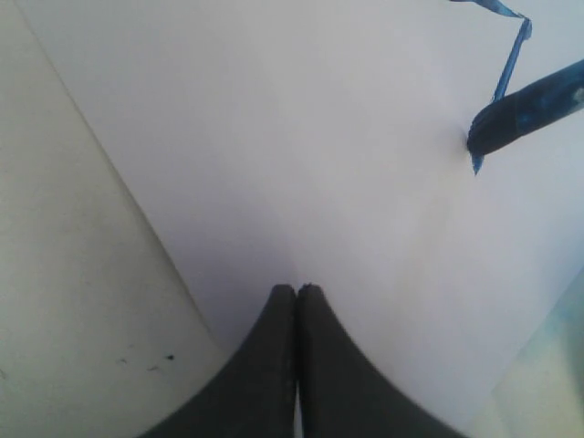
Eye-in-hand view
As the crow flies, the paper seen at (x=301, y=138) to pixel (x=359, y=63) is 4.8 cm.
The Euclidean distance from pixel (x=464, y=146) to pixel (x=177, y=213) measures 12.7 cm.
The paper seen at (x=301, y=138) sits 15.6 cm from the camera.
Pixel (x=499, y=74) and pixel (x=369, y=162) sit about 10.3 cm from each other.
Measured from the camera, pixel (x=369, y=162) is 16.6 cm away.
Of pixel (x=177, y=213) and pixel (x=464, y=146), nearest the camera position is pixel (x=177, y=213).
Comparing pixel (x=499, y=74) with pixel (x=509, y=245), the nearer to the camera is pixel (x=509, y=245).
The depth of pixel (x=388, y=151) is 17.2 cm.
